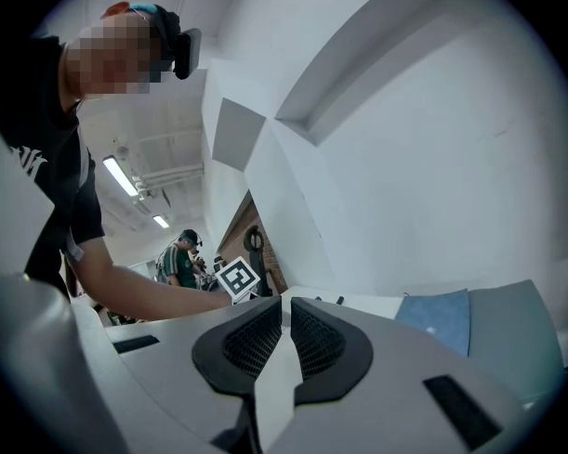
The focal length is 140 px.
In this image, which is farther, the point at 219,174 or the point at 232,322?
the point at 219,174

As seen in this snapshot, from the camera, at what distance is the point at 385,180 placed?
0.380 meters

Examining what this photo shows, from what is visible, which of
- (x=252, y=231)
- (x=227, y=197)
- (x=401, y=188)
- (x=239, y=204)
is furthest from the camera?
(x=227, y=197)

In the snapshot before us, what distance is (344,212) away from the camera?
0.521 metres

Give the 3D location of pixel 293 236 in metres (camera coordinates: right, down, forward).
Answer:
(0.038, 0.038, 0.568)

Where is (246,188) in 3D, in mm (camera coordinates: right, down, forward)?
(-263, -270, 959)

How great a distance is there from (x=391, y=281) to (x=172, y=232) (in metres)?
5.458

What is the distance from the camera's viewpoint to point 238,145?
0.613 m

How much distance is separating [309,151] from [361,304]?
565 mm

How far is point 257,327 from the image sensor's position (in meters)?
0.079

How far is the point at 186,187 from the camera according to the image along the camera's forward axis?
9.096ft

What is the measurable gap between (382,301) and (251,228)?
76.5cm

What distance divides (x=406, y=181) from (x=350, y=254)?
0.312 m

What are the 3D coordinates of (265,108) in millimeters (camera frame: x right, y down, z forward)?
(-80, -494, 479)

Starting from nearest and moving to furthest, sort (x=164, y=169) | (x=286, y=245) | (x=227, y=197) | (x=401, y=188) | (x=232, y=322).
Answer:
(x=232, y=322) < (x=401, y=188) < (x=286, y=245) < (x=227, y=197) < (x=164, y=169)

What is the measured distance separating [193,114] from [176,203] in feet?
8.396

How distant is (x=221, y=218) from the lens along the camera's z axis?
195.6 cm

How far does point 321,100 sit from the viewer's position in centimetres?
44.0

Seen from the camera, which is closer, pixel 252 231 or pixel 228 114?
pixel 228 114

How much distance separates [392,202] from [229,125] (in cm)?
71.2

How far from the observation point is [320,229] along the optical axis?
44.6 cm

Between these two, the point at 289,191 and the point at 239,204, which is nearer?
the point at 289,191

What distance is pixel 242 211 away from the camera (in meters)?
1.374
